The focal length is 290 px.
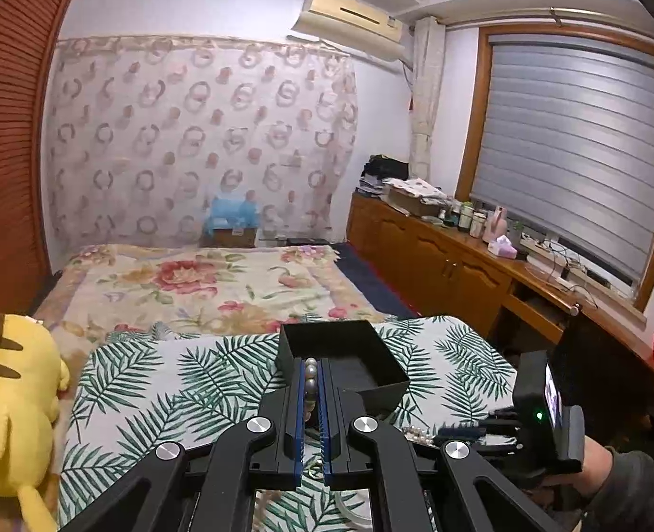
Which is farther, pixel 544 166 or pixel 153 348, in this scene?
pixel 544 166

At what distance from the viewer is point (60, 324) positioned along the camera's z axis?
57.4 centimetres

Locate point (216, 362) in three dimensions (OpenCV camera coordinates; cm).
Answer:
(-14.7, 12.7, 35.6)

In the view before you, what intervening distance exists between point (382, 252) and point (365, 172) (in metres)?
0.728

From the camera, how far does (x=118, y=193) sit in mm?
1603

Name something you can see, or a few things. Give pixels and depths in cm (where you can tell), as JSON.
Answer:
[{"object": "floral bed", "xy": [197, 279], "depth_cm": 111.0}, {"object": "yellow plush toy", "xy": [2, 408]}, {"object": "pearl strand", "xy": [310, 384]}]

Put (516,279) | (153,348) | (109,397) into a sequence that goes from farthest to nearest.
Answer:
(516,279) → (153,348) → (109,397)

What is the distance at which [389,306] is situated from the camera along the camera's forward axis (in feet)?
3.899

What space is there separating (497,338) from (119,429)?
5.500ft

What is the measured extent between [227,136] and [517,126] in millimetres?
1998

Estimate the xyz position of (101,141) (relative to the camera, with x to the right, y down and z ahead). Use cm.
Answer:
(-147.0, -88.3, 139.8)

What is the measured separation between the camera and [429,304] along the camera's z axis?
1.713 m

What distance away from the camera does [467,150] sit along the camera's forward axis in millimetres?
1842

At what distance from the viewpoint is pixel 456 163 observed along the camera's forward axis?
77.05 inches

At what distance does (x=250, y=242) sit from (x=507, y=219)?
1.703 m

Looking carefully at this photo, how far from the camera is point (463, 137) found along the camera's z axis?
1869mm

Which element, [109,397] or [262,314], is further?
[262,314]

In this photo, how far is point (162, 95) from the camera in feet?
4.888
